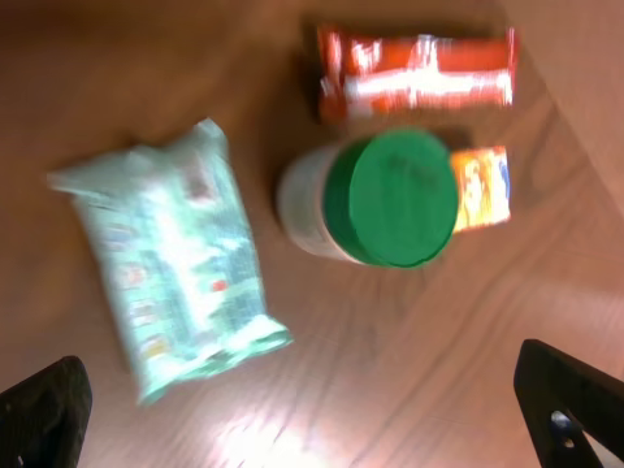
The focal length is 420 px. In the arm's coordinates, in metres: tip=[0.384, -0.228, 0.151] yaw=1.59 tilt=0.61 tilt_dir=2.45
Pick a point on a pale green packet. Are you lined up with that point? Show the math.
Pale green packet: at (174, 273)
Spot straight below the gripper: (181, 300)
Offset right in the picture ≈ -0.004 m
Offset up in the picture ≈ 0.014 m
Picture right, in the arm's axes = (cos(yaw), sin(yaw)) = (cos(1.59), sin(1.59)) = (-0.019, 1.000)
Picture up, in the arm's axes = (-sin(yaw), cos(yaw)) = (-1.000, -0.019)
Move = offset right · picture right + offset up · picture up = -0.004 · (-0.019, 1.000) + 0.014 · (-1.000, -0.019) = (-0.014, -0.004) m
New position = tip + move = (0.384, -0.228) + (-0.014, -0.004) = (0.370, -0.232) m
Distance to move = √((-0.014)² + (-0.004)²) = 0.015 m
Lined up (within 0.02 m)? 0.015 < 0.02, so yes
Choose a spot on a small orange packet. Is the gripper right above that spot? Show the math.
Small orange packet: at (481, 185)
Spot straight below the gripper: (181, 300)
Offset right in the picture ≈ 0.202 m
Offset up in the picture ≈ 0.072 m
Picture right, in the arm's axes = (cos(yaw), sin(yaw)) = (cos(1.59), sin(1.59)) = (-0.019, 1.000)
Picture up, in the arm's axes = (-sin(yaw), cos(yaw)) = (-1.000, -0.019)
Move = offset right · picture right + offset up · picture up = 0.202 · (-0.019, 1.000) + 0.072 · (-1.000, -0.019) = (-0.076, 0.201) m
New position = tip + move = (0.384, -0.228) + (-0.076, 0.201) = (0.308, -0.027) m
Distance to move = √((-0.076)² + 0.201²) = 0.215 m
Lined up (within 0.02 m)? 0.215 ≥ 0.02, so no
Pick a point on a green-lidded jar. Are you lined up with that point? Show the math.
Green-lidded jar: at (389, 200)
Spot straight below the gripper: (181, 300)
Offset right in the picture ≈ 0.083 m
Offset up in the picture ≈ 0.051 m
Picture right, in the arm's axes = (cos(yaw), sin(yaw)) = (cos(1.59), sin(1.59)) = (-0.019, 1.000)
Picture up, in the arm's axes = (-sin(yaw), cos(yaw)) = (-1.000, -0.019)
Move = offset right · picture right + offset up · picture up = 0.083 · (-0.019, 1.000) + 0.051 · (-1.000, -0.019) = (-0.053, 0.082) m
New position = tip + move = (0.384, -0.228) + (-0.053, 0.082) = (0.331, -0.146) m
Distance to move = √((-0.053)² + 0.082²) = 0.098 m
Lined up (within 0.02 m)? 0.098 ≥ 0.02, so no
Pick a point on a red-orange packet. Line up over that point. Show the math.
Red-orange packet: at (416, 72)
Spot straight below the gripper: (181, 300)
Offset right in the picture ≈ 0.147 m
Offset up in the picture ≈ 0.144 m
Picture right, in the arm's axes = (cos(yaw), sin(yaw)) = (cos(1.59), sin(1.59)) = (-0.019, 1.000)
Picture up, in the arm's axes = (-sin(yaw), cos(yaw)) = (-1.000, -0.019)
Move = offset right · picture right + offset up · picture up = 0.147 · (-0.019, 1.000) + 0.144 · (-1.000, -0.019) = (-0.147, 0.144) m
New position = tip + move = (0.384, -0.228) + (-0.147, 0.144) = (0.237, -0.084) m
Distance to move = √((-0.147)² + 0.144²) = 0.206 m
Lined up already (within 0.02 m)? 0.206 ≥ 0.02, so no
